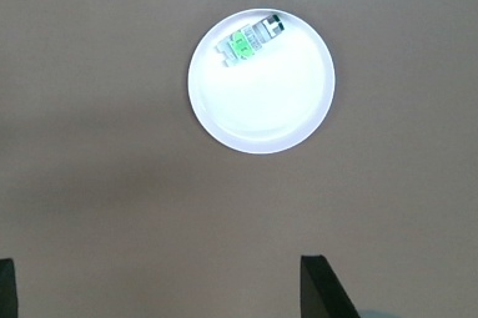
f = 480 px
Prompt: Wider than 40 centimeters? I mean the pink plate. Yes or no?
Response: No

